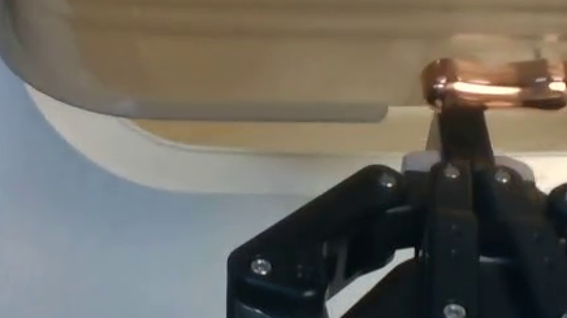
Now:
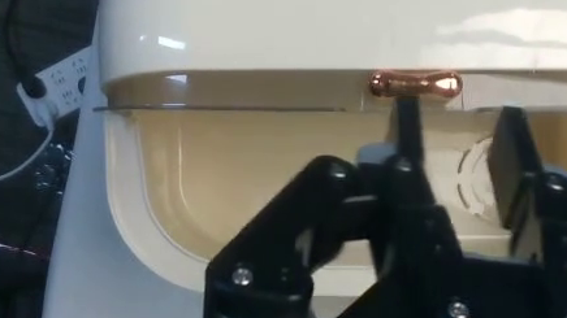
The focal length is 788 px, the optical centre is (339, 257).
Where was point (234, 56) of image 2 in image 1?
out of view
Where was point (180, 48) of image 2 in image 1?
out of view
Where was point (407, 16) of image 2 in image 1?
out of view
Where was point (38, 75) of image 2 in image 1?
out of view
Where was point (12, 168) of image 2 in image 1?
out of view
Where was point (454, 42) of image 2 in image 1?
out of view
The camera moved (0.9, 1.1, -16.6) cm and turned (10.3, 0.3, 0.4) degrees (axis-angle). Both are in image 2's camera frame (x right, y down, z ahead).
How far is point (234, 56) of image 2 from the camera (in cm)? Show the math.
Same point in image 1: out of view, so can't triangulate
Depth ≈ 37.4 cm
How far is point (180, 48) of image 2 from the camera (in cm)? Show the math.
Same point in image 1: out of view, so can't triangulate
Depth ≈ 37.6 cm
